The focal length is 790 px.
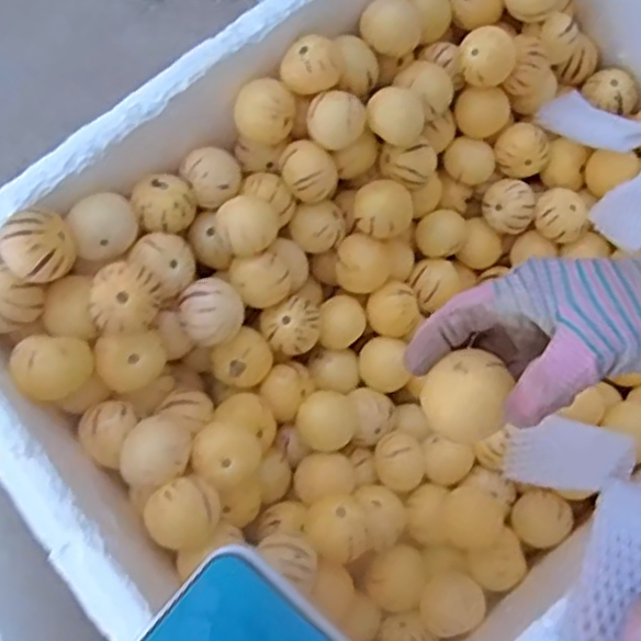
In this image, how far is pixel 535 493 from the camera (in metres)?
0.603

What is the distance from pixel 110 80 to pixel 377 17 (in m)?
0.440

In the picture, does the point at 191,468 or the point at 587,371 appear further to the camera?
the point at 191,468

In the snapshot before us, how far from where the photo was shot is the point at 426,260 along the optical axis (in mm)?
662

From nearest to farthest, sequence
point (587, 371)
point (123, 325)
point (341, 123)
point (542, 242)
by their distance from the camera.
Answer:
point (587, 371)
point (123, 325)
point (341, 123)
point (542, 242)

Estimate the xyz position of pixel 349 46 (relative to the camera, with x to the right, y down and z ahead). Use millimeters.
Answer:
(23, -210, 592)

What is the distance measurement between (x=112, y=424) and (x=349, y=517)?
0.173m

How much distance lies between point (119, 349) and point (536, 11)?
0.416 meters

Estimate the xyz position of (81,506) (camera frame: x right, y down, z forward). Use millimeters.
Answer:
(-136, 106, 468)

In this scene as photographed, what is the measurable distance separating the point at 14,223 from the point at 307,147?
0.214m

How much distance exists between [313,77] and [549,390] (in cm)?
31.9

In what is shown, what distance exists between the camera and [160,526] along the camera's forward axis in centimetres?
50.7

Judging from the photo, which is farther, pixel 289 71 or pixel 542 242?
pixel 542 242

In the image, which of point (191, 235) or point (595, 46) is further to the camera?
point (595, 46)

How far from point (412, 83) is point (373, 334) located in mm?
205

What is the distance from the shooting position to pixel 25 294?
52.4 centimetres

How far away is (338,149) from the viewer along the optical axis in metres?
0.603

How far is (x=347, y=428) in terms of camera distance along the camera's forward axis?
1.983ft

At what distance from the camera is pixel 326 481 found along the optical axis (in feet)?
1.921

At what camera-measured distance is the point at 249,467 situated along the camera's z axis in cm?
53.2

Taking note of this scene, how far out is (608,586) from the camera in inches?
15.07

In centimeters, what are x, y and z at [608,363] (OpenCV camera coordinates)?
(13.1, 1.9, 35.2)

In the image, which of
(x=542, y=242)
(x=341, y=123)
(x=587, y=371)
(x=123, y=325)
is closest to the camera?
(x=587, y=371)
